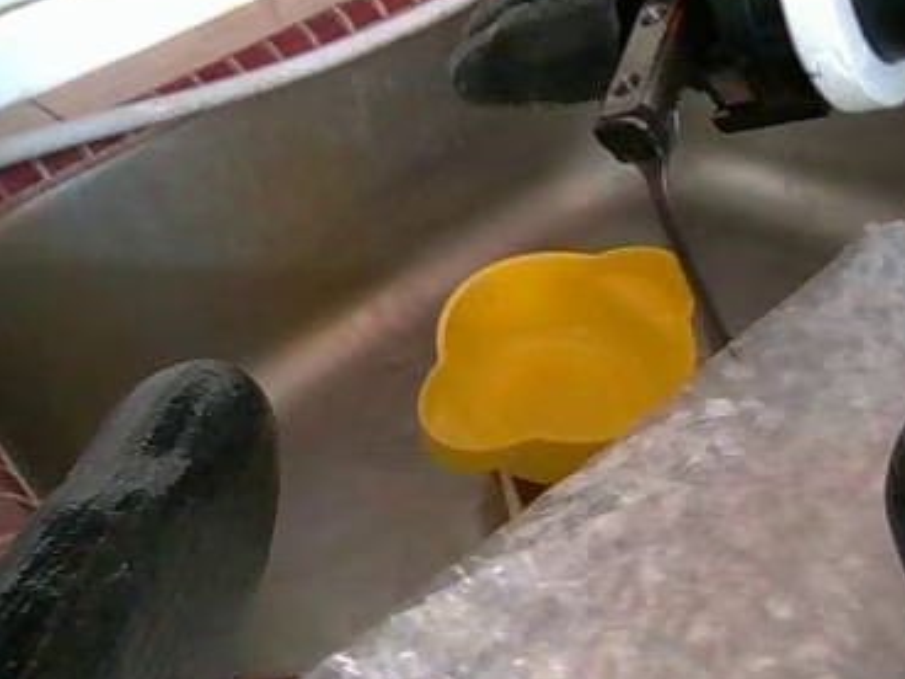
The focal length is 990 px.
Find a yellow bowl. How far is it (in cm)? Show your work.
Location: (561, 345)
Opposite edges: (429, 374), (694, 360)
Apparent size = √((694 - 429)² + (374 - 360)²) = 265 px
Actual size ≈ 11.1 cm
Depth = focal length × actual size / apparent size = 990 × 11.1 / 265 = 41.5 cm
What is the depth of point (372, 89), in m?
0.462
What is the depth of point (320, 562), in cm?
42.0
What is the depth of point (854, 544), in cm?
13.1
